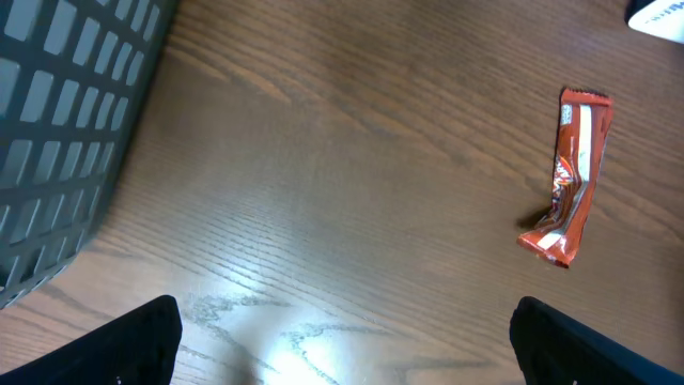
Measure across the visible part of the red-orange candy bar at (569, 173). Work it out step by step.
Physical size ~ 17.3 cm
Edges: (543, 258), (594, 93)
Apparent size = sqrt((594 - 543)**2 + (258 - 93)**2) = 173 px
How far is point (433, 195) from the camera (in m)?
0.342
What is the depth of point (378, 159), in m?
0.334
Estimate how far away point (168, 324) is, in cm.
9.0
